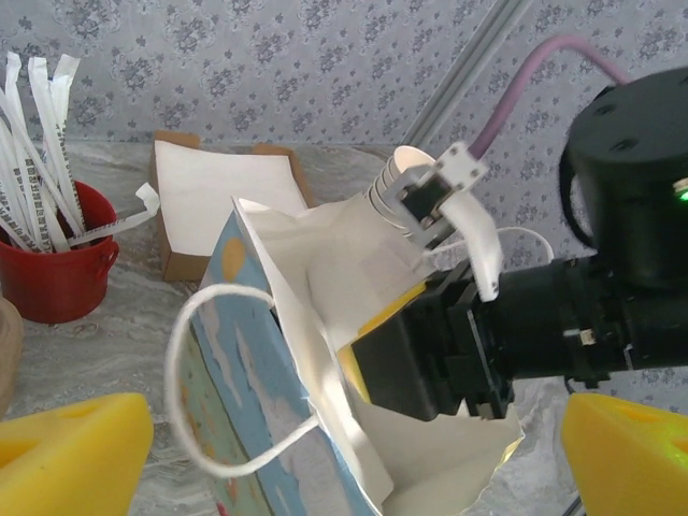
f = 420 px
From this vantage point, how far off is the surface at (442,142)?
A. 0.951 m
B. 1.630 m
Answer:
A
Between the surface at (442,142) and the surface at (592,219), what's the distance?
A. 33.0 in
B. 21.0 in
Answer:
A
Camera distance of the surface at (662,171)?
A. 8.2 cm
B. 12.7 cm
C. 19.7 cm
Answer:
B
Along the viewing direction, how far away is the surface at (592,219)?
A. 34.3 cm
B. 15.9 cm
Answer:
B
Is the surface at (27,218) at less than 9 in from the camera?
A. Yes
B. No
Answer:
B
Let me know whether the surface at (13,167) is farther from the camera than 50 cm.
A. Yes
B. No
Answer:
B
